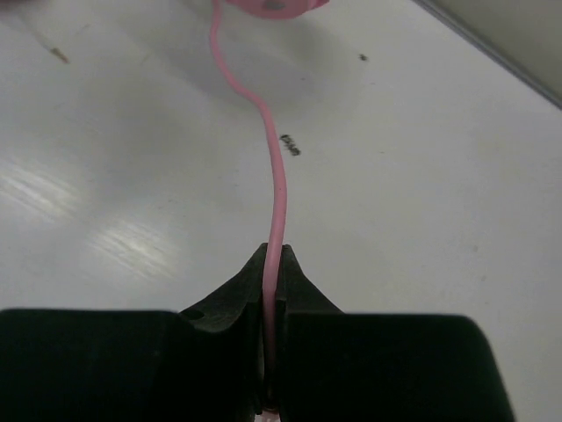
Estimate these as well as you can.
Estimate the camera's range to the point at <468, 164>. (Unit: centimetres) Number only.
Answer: 45.4
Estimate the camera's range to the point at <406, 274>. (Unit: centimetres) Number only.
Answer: 38.6
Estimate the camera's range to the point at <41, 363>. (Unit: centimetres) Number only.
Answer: 3.1
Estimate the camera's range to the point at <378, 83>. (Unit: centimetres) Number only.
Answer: 44.1
